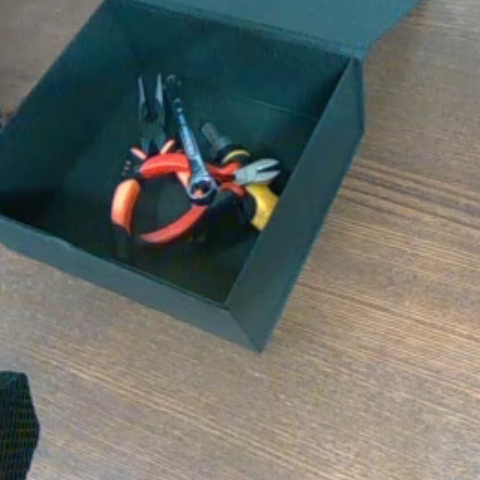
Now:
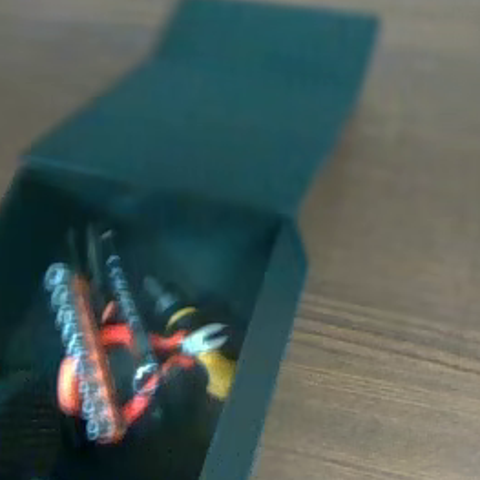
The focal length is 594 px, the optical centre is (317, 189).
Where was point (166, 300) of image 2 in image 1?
[223, 141]
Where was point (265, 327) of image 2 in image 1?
[320, 160]
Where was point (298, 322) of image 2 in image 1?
[348, 178]
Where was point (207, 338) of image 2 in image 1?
[259, 171]
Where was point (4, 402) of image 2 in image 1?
on the gripper
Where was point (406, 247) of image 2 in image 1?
[460, 126]
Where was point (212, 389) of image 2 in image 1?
[255, 220]
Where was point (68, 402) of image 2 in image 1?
[121, 220]
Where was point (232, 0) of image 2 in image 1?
out of view
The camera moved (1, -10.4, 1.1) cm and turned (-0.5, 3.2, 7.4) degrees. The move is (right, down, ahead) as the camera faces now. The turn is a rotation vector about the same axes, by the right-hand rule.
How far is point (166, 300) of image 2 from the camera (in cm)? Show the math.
Same point in image 1: (223, 141)
Lens distortion: small
Corrected for the turn = (223, 141) rotated by (0.5, -3.2, -7.4) degrees = (183, 150)
Parallax in y = 150 - 300 = -150 px
Pixels from centre = 150 - 189 = -39 px
Depth = (focal length × move down - pixels from centre × move ahead) / parallax = (594 × (-10.4) - (-39) × 1.1) / (-150) = (-6177.6 - (-42.9)) / (-150) = -6134.7 / (-150) = 40.9 cm
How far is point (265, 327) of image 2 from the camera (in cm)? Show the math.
Same point in image 1: (320, 160)
Lens distortion: small
Corrected for the turn = (320, 160) rotated by (0.5, -3.2, -7.4) degrees = (283, 157)
Parallax in y = 157 - 327 = -170 px
Pixels from centre = 157 - 189 = -32 px
Depth = (focal length × move down - pixels from centre × move ahead) / parallax = (594 × (-10.4) - (-32) × 1.1) / (-170) = (-6177.6 - (-35.2)) / (-170) = -6142.4 / (-170) = 36.1 cm
